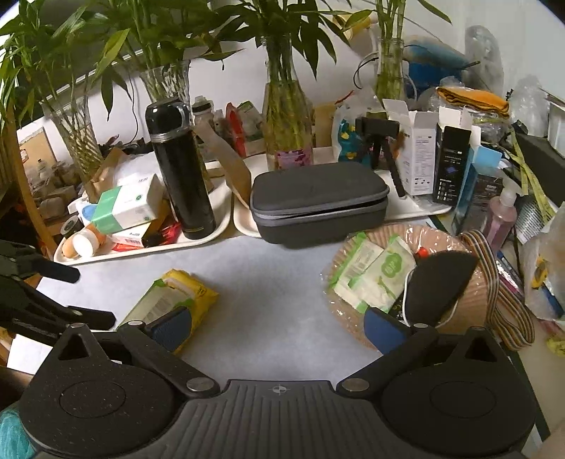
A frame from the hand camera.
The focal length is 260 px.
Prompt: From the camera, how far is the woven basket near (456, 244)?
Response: 12.6 inches

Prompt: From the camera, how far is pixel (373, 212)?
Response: 14.2 inches

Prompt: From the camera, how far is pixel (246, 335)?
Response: 12.4 inches

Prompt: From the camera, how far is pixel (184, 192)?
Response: 15.5 inches

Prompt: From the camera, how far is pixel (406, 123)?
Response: 15.3 inches

